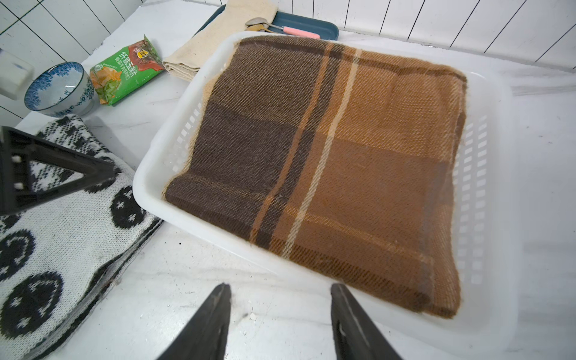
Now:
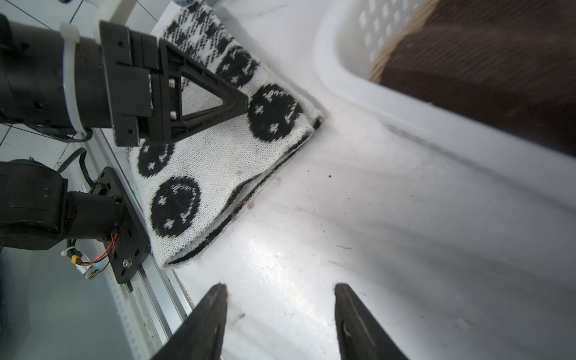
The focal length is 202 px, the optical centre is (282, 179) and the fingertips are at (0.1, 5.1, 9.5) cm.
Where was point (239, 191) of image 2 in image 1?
[102, 272]
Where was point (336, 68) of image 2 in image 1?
[146, 194]
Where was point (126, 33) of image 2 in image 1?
out of view
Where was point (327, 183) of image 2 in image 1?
[178, 249]
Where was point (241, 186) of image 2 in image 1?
[103, 268]
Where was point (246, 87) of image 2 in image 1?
[109, 189]
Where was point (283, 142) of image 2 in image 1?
[139, 227]
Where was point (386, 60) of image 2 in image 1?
[165, 190]
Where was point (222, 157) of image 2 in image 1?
[87, 247]
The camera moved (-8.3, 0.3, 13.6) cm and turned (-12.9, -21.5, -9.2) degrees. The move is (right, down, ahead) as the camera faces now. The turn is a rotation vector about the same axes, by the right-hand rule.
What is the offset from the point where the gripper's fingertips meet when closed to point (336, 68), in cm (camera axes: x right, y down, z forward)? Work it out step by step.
In image 1: (146, 194)
Lens distortion: small
Corrected for the turn = (146, 194) rotated by (12.9, 21.5, 9.2) degrees = (239, 136)
Disparity in x = 239 − 336 = -97 px
Pixels from centre = 239 − 282 = -43 px
Depth = (focal length × move right − pixels from centre × move ahead) ÷ disparity = (202 × (-8.3) − (-43) × 13.6) ÷ (-97) = (-1676.6 − (-584.8)) ÷ (-97) = -1091.8 ÷ (-97) = 11.3 cm
Right of the camera ≈ 3.0 cm
Down from the camera ≈ -5.8 cm
Offset = (right, down, depth) − fingertips = (3.0, -5.8, 11.3) − (0.1, 5.1, 9.5) = (2.9, -10.9, 1.8) cm
Is that point where the fingertips would close? no
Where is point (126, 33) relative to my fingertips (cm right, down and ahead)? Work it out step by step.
In image 1: out of view, so can't triangulate
Estimated depth ≈ 12.3 cm
Right of the camera ≈ -9.5 cm
Down from the camera ≈ -8.3 cm
Offset = (right, down, depth) − fingertips = (-9.5, -8.3, 12.3) − (0.1, 5.1, 9.5) = (-9.6, -13.4, 2.8) cm
Is that point where the fingertips would close? no
